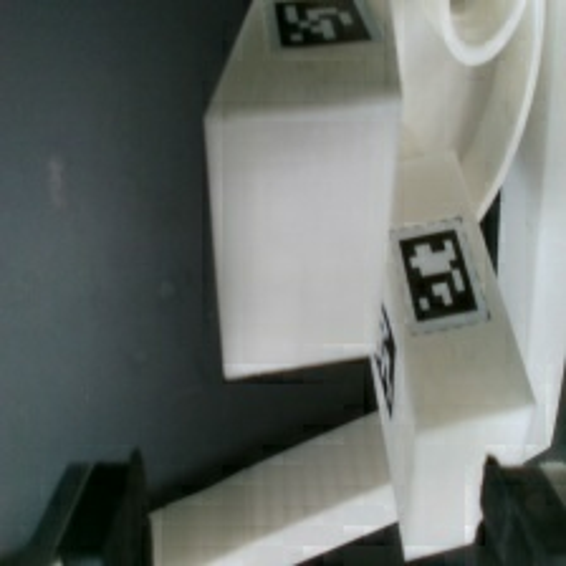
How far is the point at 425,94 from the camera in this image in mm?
174

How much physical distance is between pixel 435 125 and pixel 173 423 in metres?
0.165

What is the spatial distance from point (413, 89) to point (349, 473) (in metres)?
0.120

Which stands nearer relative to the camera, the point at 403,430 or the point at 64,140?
the point at 403,430

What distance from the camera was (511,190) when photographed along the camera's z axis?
18.5 cm

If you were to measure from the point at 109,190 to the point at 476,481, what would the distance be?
0.528 feet

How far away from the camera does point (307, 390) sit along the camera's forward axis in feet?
0.761

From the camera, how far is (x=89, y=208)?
0.594 feet

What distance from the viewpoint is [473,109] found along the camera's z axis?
7.05 inches

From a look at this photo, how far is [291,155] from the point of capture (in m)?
0.074

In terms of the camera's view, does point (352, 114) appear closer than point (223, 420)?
Yes

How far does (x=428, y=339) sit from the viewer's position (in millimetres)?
133

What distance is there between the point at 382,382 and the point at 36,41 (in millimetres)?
155

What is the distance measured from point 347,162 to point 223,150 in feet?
0.077

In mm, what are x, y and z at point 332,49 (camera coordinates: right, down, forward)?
(10, -28, 86)

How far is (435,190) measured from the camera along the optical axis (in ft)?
0.509

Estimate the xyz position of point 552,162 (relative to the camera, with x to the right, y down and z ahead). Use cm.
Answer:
(10.8, -2.7, 16.4)

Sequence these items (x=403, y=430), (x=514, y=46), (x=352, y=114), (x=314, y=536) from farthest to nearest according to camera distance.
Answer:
(x=314, y=536), (x=514, y=46), (x=403, y=430), (x=352, y=114)

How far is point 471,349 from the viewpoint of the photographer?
13.2cm

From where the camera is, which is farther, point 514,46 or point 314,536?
point 314,536

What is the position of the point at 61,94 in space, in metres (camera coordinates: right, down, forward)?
(-0.092, -0.042, 0.164)

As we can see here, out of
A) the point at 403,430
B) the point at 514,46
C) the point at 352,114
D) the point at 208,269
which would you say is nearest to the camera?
the point at 352,114

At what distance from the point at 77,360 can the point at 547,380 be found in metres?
0.244
